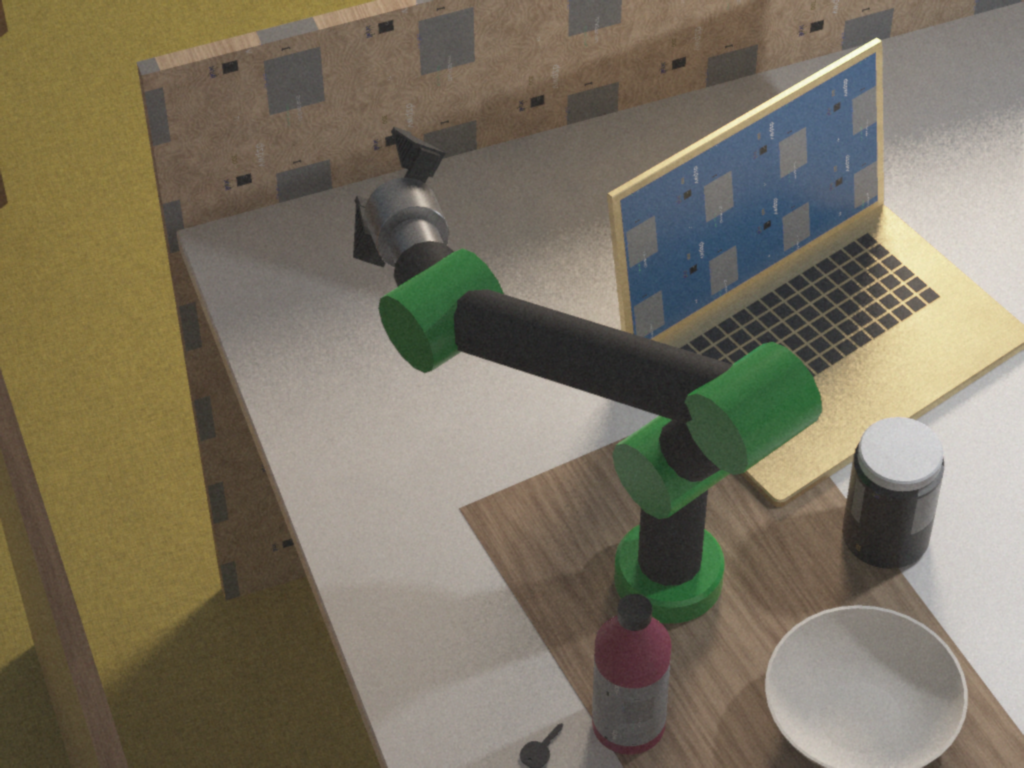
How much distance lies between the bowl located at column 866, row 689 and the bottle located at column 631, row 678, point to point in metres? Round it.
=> ~0.3 m
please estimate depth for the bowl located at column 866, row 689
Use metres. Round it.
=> ~2.4 m
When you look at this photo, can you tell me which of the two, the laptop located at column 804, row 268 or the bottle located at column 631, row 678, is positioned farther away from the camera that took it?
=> the laptop
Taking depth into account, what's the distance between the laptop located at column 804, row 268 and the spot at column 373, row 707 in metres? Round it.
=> ~0.7 m
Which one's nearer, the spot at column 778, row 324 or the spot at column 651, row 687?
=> the spot at column 651, row 687
